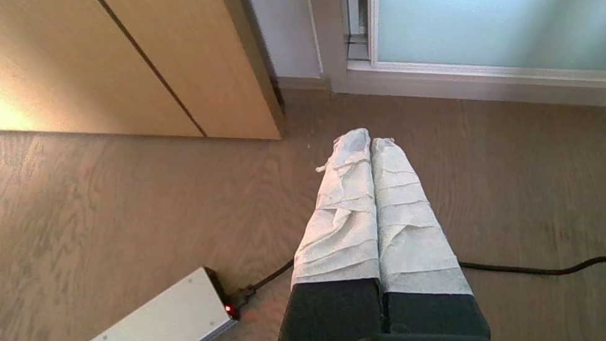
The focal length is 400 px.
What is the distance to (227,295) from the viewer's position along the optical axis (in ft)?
2.269

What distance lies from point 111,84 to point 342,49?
0.392 metres

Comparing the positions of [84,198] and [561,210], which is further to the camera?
[84,198]

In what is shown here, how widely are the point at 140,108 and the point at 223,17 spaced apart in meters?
0.317

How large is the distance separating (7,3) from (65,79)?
16.5 centimetres

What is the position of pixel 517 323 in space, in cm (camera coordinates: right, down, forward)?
(33.7, 24.1, 61.2)

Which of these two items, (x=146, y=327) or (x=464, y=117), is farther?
(x=464, y=117)

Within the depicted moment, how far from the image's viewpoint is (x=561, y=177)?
701 mm

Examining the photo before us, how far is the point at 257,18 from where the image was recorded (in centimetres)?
64.6

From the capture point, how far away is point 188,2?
0.482m

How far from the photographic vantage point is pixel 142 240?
752mm

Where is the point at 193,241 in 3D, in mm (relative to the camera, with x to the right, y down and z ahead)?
(-196, 127, 738)

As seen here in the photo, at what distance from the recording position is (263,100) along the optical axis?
66.5 centimetres

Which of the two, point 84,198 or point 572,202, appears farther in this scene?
point 84,198

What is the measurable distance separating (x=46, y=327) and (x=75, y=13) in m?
0.522

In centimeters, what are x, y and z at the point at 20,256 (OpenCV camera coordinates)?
(-52.3, 15.8, 77.1)

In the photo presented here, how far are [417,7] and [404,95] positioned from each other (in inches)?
8.45

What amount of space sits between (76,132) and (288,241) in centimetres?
50.8

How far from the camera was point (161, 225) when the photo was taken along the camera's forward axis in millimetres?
758

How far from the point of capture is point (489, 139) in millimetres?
750

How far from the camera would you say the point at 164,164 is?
812 mm
